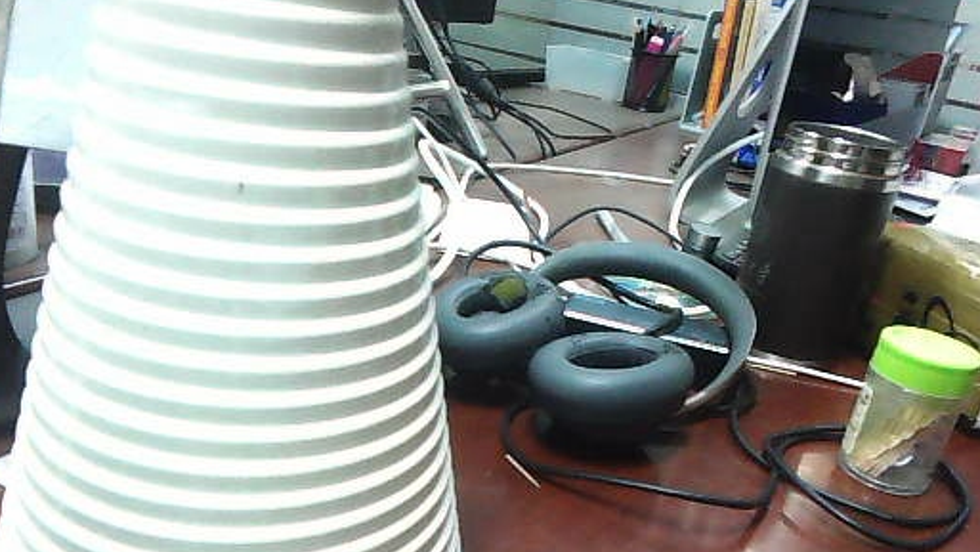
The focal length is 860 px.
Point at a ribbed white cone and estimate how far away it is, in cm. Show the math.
Position in the image: (234, 356)
Endpoints: (43, 297), (437, 368)
Size in pixels = √((437 − 43)² + (368 − 297)²) = 400 px
Real size ≈ 12.1 cm
Distance from the camera = focal length × real size ÷ size in pixels = 860 × 12.1 ÷ 400 = 26.0 cm
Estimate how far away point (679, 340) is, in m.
0.552
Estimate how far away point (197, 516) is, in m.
0.246
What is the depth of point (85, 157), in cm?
23.7
